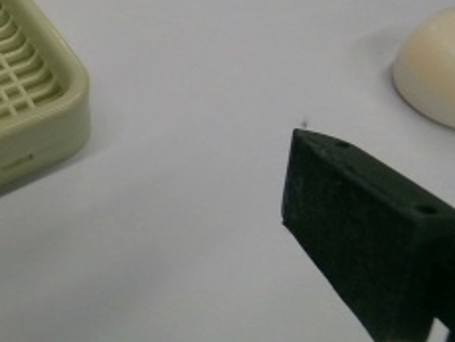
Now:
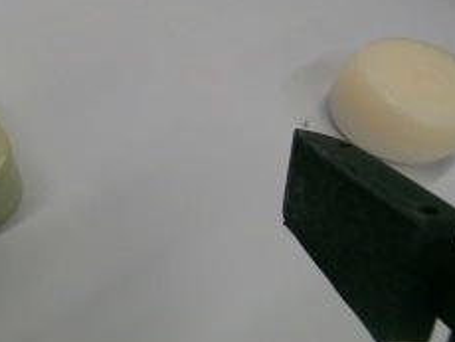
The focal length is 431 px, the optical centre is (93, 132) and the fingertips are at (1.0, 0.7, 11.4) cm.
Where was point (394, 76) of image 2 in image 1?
out of view
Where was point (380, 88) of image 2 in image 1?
[453, 54]
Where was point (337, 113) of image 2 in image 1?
[403, 82]
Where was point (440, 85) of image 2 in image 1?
out of view
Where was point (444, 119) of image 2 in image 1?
out of view
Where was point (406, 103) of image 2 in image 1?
out of view
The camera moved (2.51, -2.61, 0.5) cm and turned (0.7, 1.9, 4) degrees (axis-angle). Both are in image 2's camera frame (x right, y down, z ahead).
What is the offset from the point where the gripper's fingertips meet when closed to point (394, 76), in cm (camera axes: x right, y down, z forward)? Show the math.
In image 1: out of view, so can't triangulate
Estimated depth ≈ 21.0 cm
Right of the camera ≈ 14.9 cm
Down from the camera ≈ -2.8 cm
Offset = (right, down, depth) - fingertips = (14.9, -2.8, 21.0) - (1.0, 0.7, 11.4) = (13.9, -3.5, 9.6) cm
Between the fingers? no
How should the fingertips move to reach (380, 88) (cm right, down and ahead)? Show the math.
In image 1: (453, 54)
Lens distortion: small
Without the rotation = (453, 54) rotated by (-0.7, -1.9, -4) degrees = (423, 38)
Disparity in y = 38 - 88 = -50 px
Pixels from centre = 38 - 132 = -94 px
Depth = (focal length · move down - pixels from centre · move ahead) / disparity = (431 · (-2.61) - (-94) · 0.5) / (-50) = (-1124.91 - (-47)) / (-50) = -1077.91 / (-50) = 21.6 cm
Right of the camera ≈ 14.5 cm
Down from the camera ≈ -2.2 cm
Offset = (right, down, depth) - fingertips = (14.5, -2.2, 21.6) - (1.0, 0.7, 11.4) = (13.5, -2.9, 10.2) cm
Between the fingers? no
